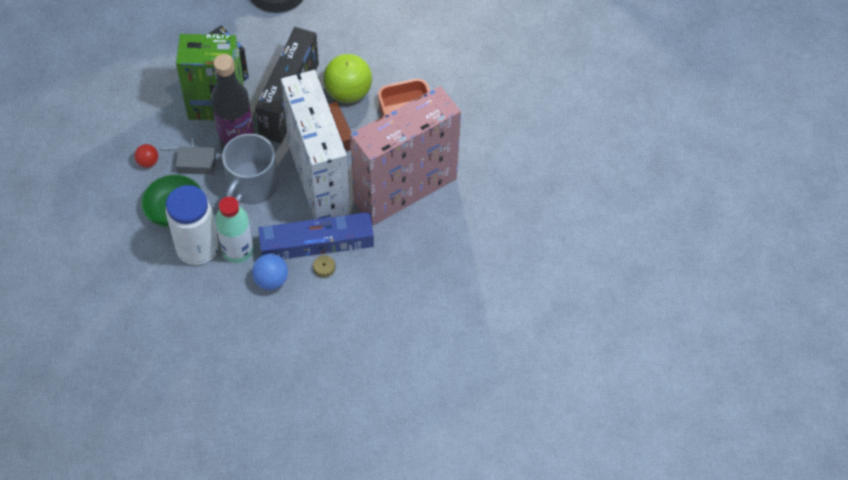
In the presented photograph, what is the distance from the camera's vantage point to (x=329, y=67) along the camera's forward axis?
8.135 feet

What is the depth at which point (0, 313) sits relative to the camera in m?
2.318

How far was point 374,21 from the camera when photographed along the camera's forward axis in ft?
8.571

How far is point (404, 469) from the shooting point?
220.0cm

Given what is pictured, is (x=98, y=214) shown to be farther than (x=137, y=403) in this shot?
Yes

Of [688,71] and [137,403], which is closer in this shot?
[137,403]

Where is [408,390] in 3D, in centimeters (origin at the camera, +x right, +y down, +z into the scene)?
(-2.4, 23.2, 226.3)

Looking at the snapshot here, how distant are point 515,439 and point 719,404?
0.321 metres

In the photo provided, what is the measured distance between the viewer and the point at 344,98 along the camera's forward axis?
2483mm

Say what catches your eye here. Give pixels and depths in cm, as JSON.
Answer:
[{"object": "gear", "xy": [324, 266], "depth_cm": 235.2}]

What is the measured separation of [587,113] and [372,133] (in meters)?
0.450

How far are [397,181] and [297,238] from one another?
184 mm

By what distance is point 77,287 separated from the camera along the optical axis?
2.343 m

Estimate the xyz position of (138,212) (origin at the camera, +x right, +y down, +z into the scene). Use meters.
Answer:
(-0.468, -0.045, 2.412)

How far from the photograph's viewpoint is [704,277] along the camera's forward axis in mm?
2368

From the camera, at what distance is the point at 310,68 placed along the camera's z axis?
2.517 meters

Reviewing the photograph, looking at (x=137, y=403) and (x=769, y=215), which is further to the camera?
(x=769, y=215)

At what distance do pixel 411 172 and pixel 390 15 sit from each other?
407mm
